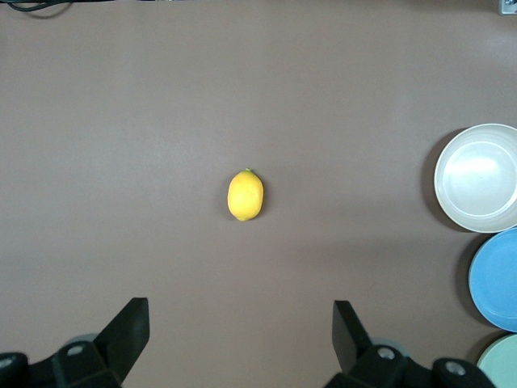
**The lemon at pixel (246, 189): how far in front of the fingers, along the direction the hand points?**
38 cm

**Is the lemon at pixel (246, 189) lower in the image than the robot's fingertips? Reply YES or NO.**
NO

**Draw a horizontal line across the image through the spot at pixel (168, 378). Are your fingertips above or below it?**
above

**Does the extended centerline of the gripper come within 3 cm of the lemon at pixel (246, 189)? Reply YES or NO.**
NO

